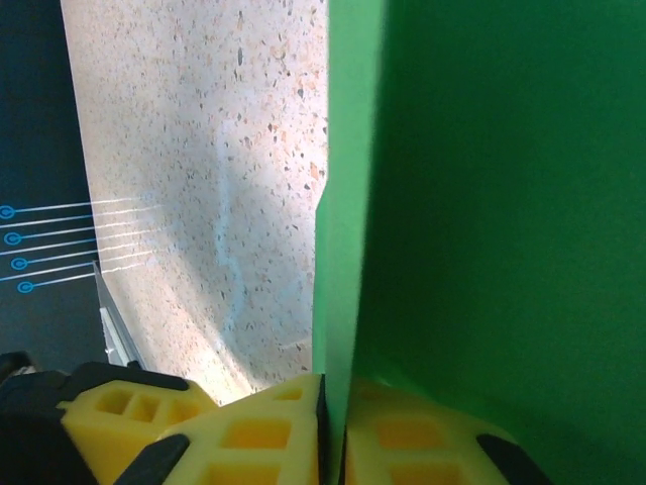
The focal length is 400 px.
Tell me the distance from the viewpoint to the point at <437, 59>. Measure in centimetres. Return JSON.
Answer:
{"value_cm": 6.8}
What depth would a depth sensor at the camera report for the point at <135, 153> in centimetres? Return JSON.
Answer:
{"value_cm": 27.1}
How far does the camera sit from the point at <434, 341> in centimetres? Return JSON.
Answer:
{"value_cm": 8.3}
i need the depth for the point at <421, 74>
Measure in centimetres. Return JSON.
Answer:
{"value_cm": 7.0}
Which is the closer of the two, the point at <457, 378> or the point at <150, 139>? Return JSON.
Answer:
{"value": "point at <457, 378>"}
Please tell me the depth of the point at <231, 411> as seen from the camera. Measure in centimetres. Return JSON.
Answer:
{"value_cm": 7.1}
